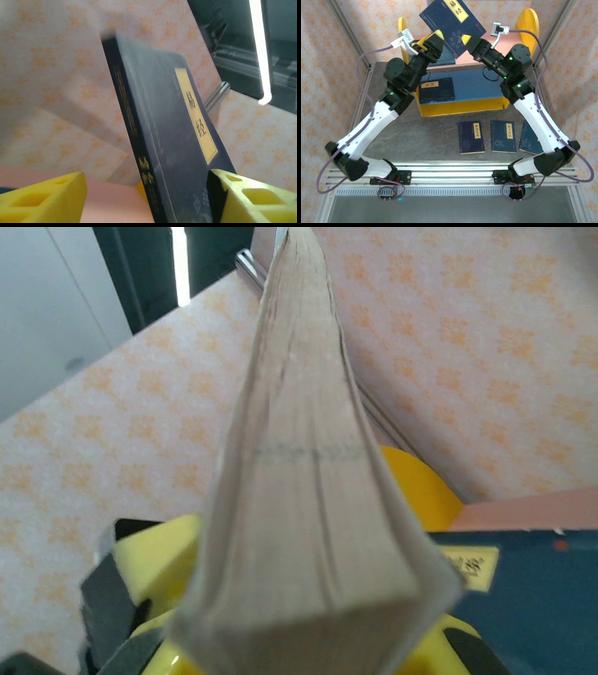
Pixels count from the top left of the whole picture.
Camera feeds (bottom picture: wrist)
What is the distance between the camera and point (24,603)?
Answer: 62cm or so.
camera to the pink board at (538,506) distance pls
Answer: It's 28cm away.
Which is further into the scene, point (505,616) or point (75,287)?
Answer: Point (75,287), I'd say.
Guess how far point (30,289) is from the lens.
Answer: I'd say 190cm.
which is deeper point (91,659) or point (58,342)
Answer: Point (58,342) is further away.
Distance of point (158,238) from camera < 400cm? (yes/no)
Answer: Yes
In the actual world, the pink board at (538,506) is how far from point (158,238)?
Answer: My estimate is 294cm.
